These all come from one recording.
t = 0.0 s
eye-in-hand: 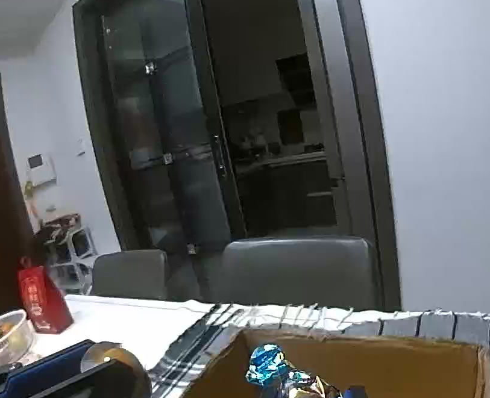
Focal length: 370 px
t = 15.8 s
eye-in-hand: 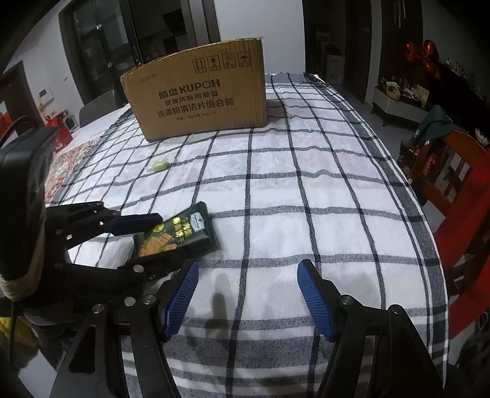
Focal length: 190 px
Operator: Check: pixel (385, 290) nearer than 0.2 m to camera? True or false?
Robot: True.
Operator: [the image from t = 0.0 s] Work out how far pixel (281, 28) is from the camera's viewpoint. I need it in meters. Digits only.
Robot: 3.45
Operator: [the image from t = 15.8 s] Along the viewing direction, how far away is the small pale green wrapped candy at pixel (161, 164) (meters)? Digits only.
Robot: 0.25
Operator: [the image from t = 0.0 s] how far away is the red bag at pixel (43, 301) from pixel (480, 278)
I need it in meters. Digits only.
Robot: 1.44
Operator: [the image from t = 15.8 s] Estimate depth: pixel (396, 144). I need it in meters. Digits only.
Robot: 1.39
